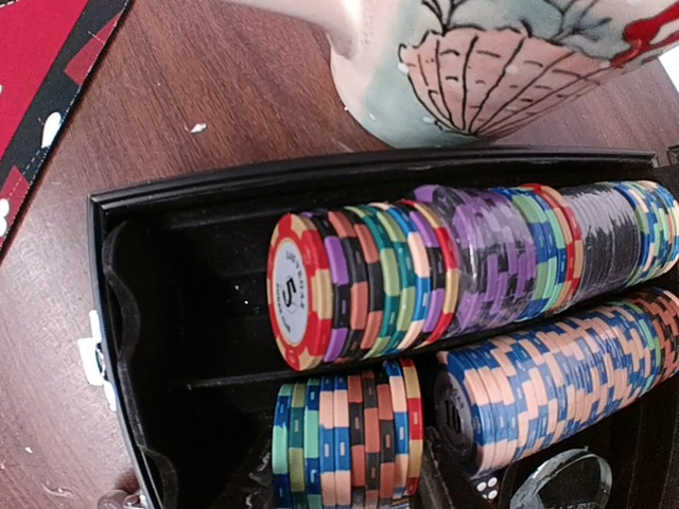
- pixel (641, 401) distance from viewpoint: 10.9 centimetres
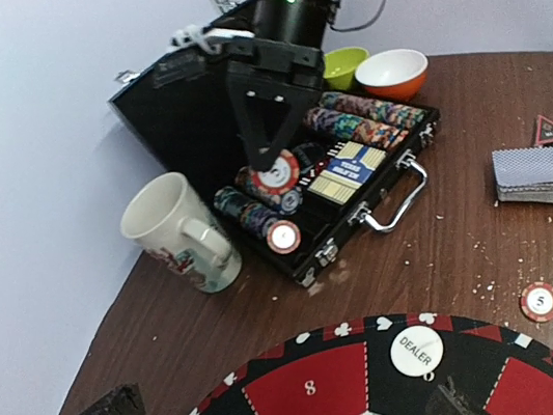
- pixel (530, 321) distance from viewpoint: 24.2 centimetres
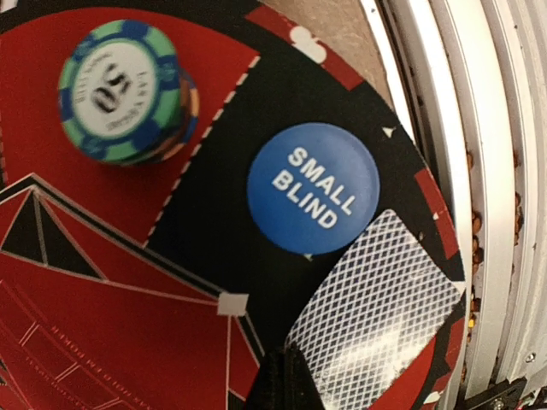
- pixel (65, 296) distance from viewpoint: 11.9 centimetres
